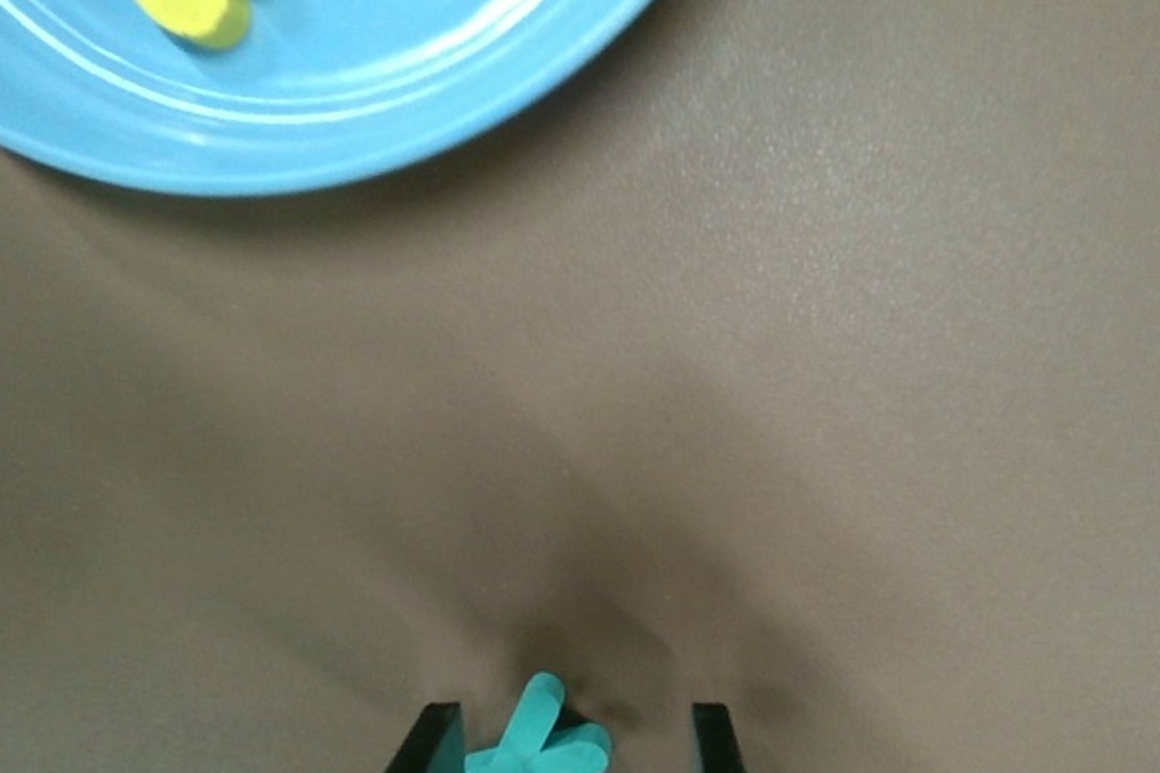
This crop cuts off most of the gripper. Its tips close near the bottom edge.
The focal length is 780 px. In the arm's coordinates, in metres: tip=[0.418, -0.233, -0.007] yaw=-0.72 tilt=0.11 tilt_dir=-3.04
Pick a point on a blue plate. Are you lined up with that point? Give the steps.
Blue plate: at (362, 72)
Going straight down, the gripper lands at: (574, 744)
Offset right in the picture ≈ -0.037 m
Offset up in the picture ≈ 0.136 m
Picture right, in the arm's axes = (cos(yaw), sin(yaw)) = (cos(-0.72), sin(-0.72)) = (0.752, -0.659)
Picture up, in the arm's axes = (-sin(yaw), cos(yaw)) = (0.659, 0.752)
Move = offset right · picture right + offset up · picture up = -0.037 · (0.752, -0.659) + 0.136 · (0.659, 0.752) = (0.062, 0.127) m
New position = tip + move = (0.418, -0.233) + (0.062, 0.127) = (0.480, -0.106) m
Distance to move = √(0.062² + 0.127²) = 0.141 m
Lined up (within 0.02 m)? 0.141 ≥ 0.02, so no
